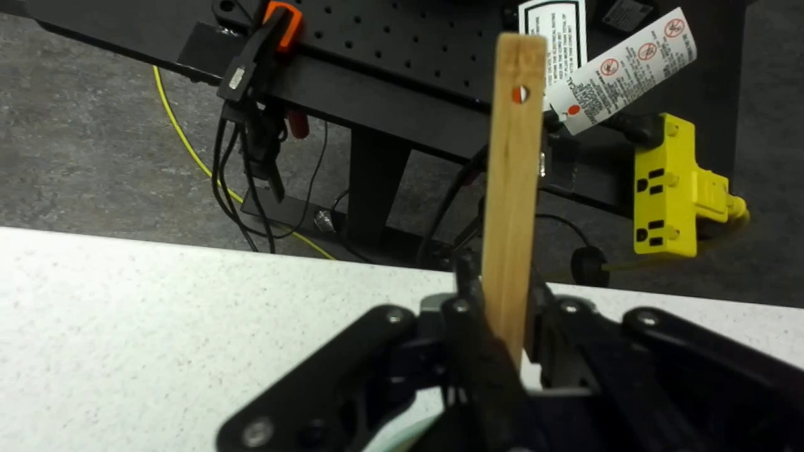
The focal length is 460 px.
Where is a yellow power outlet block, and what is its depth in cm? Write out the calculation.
Pixel: (665, 188)
Edges: (638, 148), (697, 241)
Size in the image = sqrt((697 - 638)**2 + (241 - 148)**2) = 110 px
Real size ~ 8.2 cm
Depth = focal length * real size / size in the image = 460 * 8.2 / 110 = 34.3 cm
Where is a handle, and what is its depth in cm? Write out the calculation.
Pixel: (513, 188)
Edges: (485, 198), (535, 201)
Size in the image = sqrt((535 - 485)**2 + (201 - 198)**2) = 50 px
Real size ~ 1.4 cm
Depth = focal length * real size / size in the image = 460 * 1.4 / 50 = 12.9 cm
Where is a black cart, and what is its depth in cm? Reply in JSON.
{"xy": [402, 93], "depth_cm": 37.8}
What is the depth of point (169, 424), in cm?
26.7
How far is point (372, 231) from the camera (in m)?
0.96
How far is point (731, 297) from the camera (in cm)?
128.0
